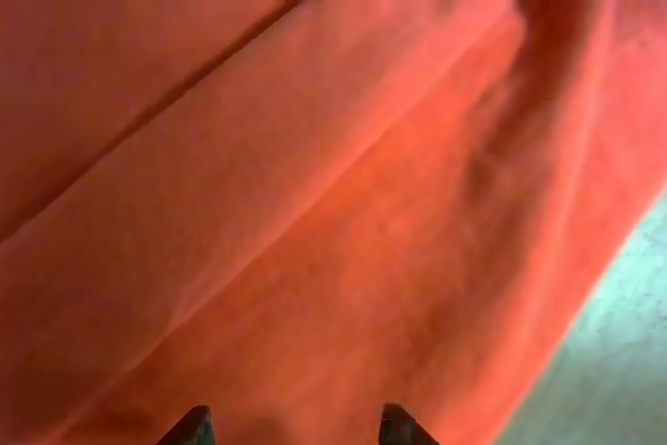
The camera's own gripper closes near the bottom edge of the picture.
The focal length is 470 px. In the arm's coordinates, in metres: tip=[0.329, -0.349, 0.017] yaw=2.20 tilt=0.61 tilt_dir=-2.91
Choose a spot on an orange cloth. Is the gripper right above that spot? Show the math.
Orange cloth: pixel (268, 210)
Spot straight below the gripper: (273, 406)
Offset right in the image ≈ -0.002 m
Offset up in the image ≈ 0.050 m
Image right, in the arm's axes = (cos(yaw), sin(yaw)) = (cos(2.20), sin(2.20)) = (-0.589, 0.808)
Image up, in the arm's axes = (-sin(yaw), cos(yaw)) = (-0.808, -0.589)
Move = offset right · image right + offset up · image up = -0.002 · (-0.589, 0.808) + 0.050 · (-0.808, -0.589) = (-0.039, -0.031) m
New position = tip + move = (0.329, -0.349) + (-0.039, -0.031) = (0.290, -0.380) m
Length of the move = √((-0.039)² + (-0.031)²) = 0.050 m
Lined up (within 0.02 m)? 0.050 ≥ 0.02, so no
